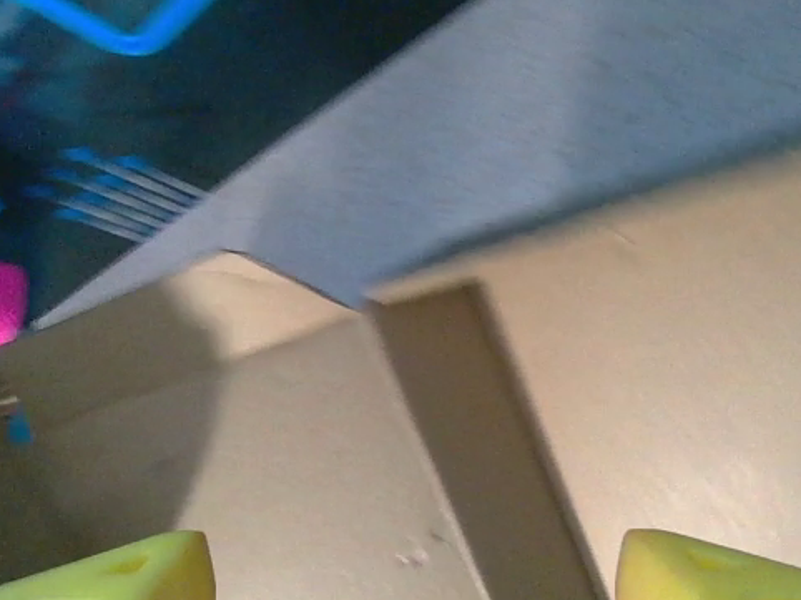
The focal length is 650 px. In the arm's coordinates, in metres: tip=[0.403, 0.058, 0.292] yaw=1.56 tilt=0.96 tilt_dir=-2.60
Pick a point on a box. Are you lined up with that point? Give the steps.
Box: pixel (414, 477)
Spot straight below the gripper: (771, 534)
Offset right in the image ≈ -0.099 m
Offset up in the image ≈ 0.025 m
Image right, in the arm's axes = (cos(yaw), sin(yaw)) = (cos(1.56), sin(1.56)) = (0.011, 1.000)
Image up, in the arm's axes = (-sin(yaw), cos(yaw)) = (-1.000, 0.011)
Move = offset right × image right + offset up × image up = -0.099 × (0.011, 1.000) + 0.025 × (-1.000, 0.011) = (-0.026, -0.099) m
Goal = tip + move = (0.403, 0.058) + (-0.026, -0.099) = (0.377, -0.041) m
Distance to move = √((-0.026)² + (-0.099)²) = 0.102 m
Lined up (within 0.02 m)? 0.102 ≥ 0.02, so no
